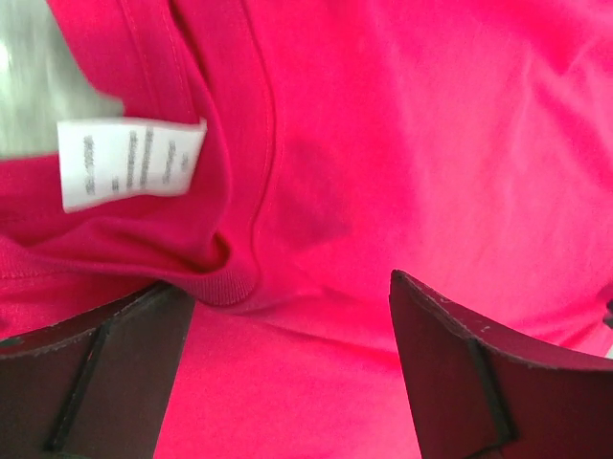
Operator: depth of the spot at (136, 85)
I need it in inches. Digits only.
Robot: 4.5
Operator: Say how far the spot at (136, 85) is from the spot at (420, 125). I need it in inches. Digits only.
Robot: 4.9
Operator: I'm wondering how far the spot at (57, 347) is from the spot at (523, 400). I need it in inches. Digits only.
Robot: 3.2
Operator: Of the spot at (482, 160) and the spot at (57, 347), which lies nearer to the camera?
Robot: spot at (57, 347)
